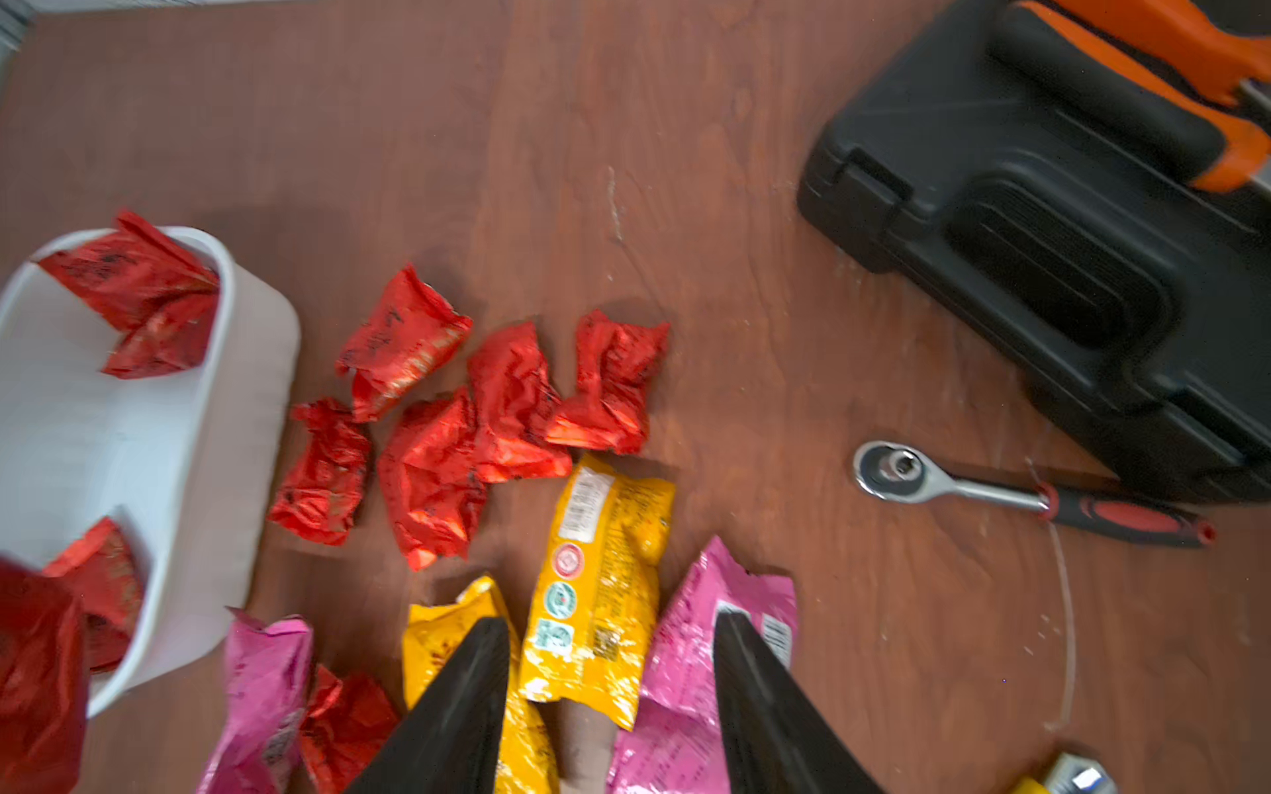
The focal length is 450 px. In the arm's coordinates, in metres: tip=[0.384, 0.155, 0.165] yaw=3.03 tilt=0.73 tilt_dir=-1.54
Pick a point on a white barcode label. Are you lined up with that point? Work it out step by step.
White barcode label: at (593, 484)
Going straight down, the gripper lands at: (655, 574)
Gap right in the picture ≈ -0.031 m
Gap up in the picture ≈ 0.042 m
Picture right, in the arm's axes = (cos(yaw), sin(yaw)) = (cos(3.03), sin(3.03)) = (-0.994, 0.111)
Picture up, in the arm's axes = (-sin(yaw), cos(yaw)) = (-0.111, -0.994)
Move = gap right * picture right + gap up * picture up = -0.031 * (-0.994, 0.111) + 0.042 * (-0.111, -0.994) = (0.026, -0.045) m
New position = tip + move = (0.384, 0.155) + (0.026, -0.045) = (0.410, 0.110) m
Distance to move = sqrt(0.026^2 + (-0.045)^2) = 0.052 m
Lined up (within 0.02 m)? 0.052 >= 0.02, so no
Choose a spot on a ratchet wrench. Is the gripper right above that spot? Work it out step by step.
Ratchet wrench: at (897, 472)
Going straight down, the gripper lands at: (655, 574)
Gap right in the picture ≈ 0.121 m
Gap up in the picture ≈ 0.047 m
Picture right, in the arm's axes = (cos(yaw), sin(yaw)) = (cos(3.03), sin(3.03)) = (-0.994, 0.111)
Picture up, in the arm's axes = (-sin(yaw), cos(yaw)) = (-0.111, -0.994)
Move = gap right * picture right + gap up * picture up = 0.121 * (-0.994, 0.111) + 0.047 * (-0.111, -0.994) = (-0.125, -0.033) m
New position = tip + move = (0.384, 0.155) + (-0.125, -0.033) = (0.259, 0.122) m
Distance to move = sqrt((-0.125)^2 + (-0.033)^2) = 0.129 m
Lined up (within 0.02 m)? 0.129 >= 0.02, so no
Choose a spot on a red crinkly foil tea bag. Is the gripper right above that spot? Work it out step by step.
Red crinkly foil tea bag: at (412, 335)
Going straight down, the gripper lands at: (655, 574)
Gap right in the picture ≈ -0.137 m
Gap up in the picture ≈ 0.121 m
Picture right, in the arm's axes = (cos(yaw), sin(yaw)) = (cos(3.03), sin(3.03)) = (-0.994, 0.111)
Picture up, in the arm's axes = (-sin(yaw), cos(yaw)) = (-0.111, -0.994)
Move = gap right * picture right + gap up * picture up = -0.137 * (-0.994, 0.111) + 0.121 * (-0.111, -0.994) = (0.123, -0.135) m
New position = tip + move = (0.384, 0.155) + (0.123, -0.135) = (0.507, 0.020) m
Distance to move = sqrt(0.123^2 + (-0.135)^2) = 0.183 m
Lined up (within 0.02 m)? 0.183 >= 0.02, so no
